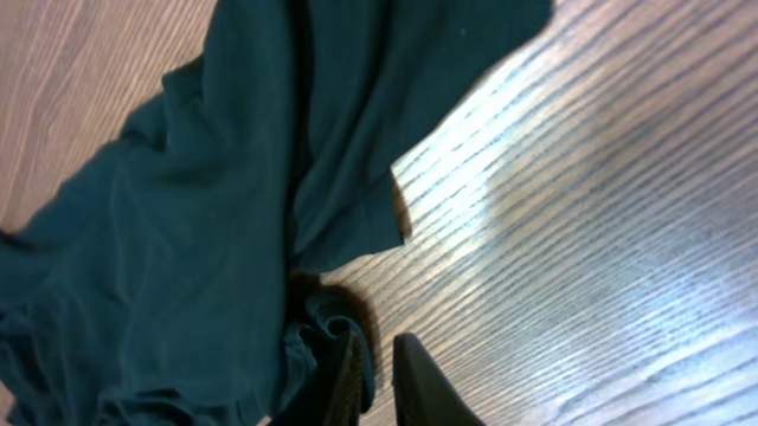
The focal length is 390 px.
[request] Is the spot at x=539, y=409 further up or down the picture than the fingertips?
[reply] down
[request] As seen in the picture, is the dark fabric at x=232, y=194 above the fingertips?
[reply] yes
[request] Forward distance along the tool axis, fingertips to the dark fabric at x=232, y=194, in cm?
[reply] 14.2cm
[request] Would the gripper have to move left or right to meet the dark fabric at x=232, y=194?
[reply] left
